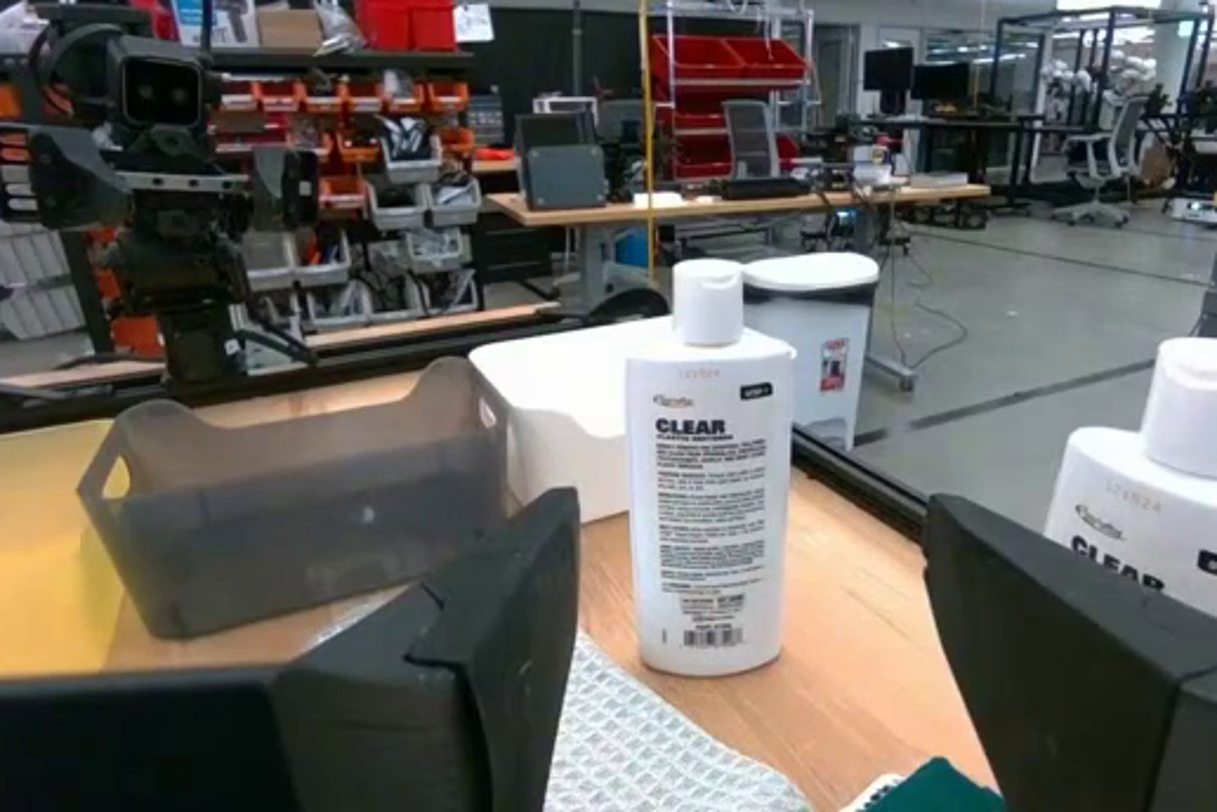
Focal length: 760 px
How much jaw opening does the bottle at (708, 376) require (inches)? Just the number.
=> 2.5
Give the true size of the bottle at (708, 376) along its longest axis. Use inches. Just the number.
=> 7.0
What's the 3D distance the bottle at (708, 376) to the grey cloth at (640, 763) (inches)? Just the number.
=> 5.9
